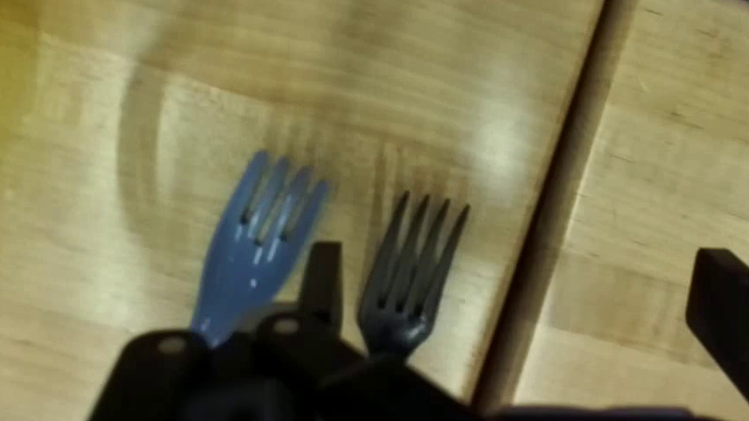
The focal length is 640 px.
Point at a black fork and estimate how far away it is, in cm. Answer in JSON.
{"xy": [407, 276], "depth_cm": 20.3}
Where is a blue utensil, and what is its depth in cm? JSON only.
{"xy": [264, 229], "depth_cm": 19.5}
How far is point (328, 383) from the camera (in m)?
0.09
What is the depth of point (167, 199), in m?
0.19
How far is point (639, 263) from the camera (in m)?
0.22
